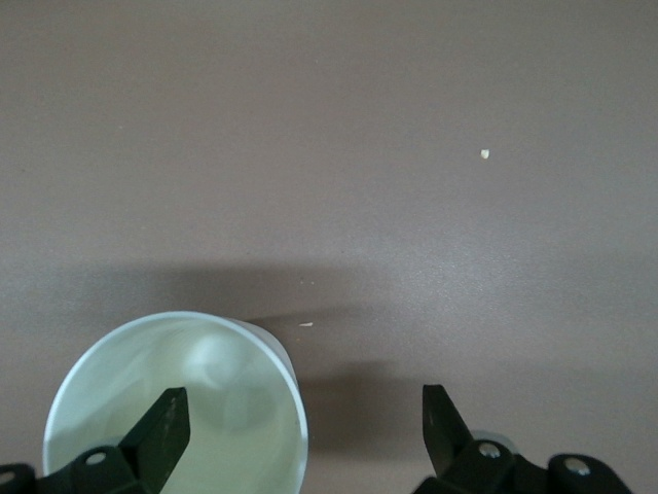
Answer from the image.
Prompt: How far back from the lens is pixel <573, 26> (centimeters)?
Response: 20.9

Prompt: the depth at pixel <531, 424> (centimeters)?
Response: 18.8

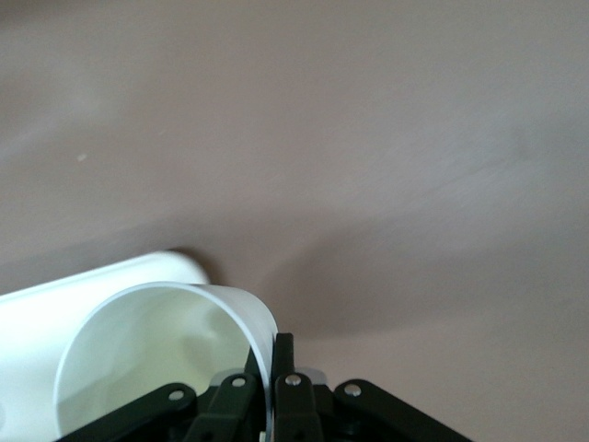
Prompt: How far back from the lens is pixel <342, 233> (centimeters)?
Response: 24.5

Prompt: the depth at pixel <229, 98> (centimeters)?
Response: 24.9

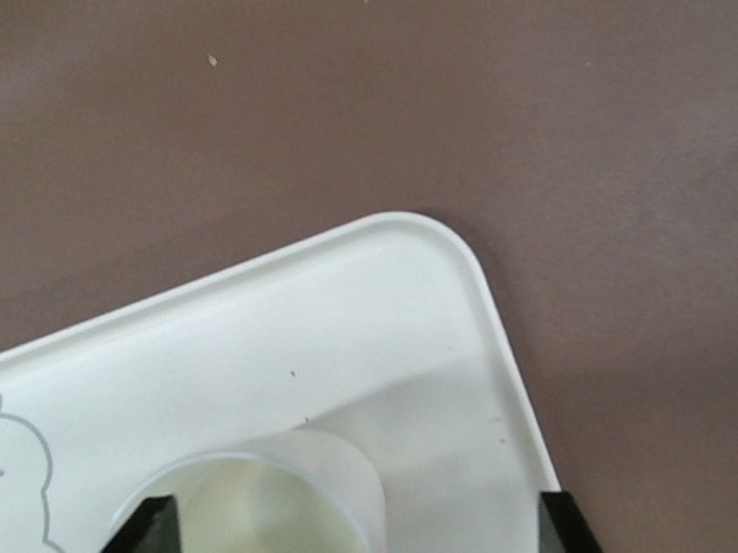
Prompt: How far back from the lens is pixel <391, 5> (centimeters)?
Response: 25.3

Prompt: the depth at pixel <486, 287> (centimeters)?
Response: 23.4

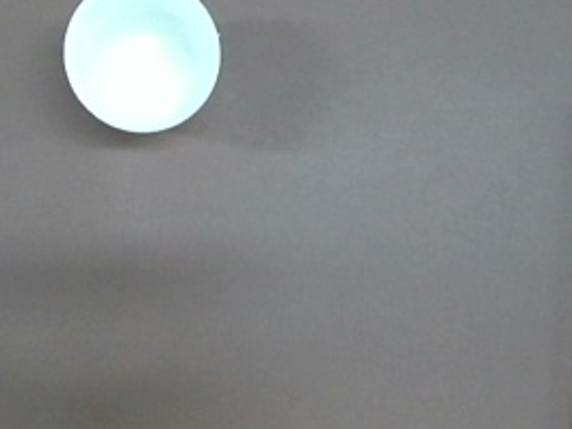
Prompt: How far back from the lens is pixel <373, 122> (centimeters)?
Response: 49.9

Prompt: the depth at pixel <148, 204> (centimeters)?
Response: 49.4

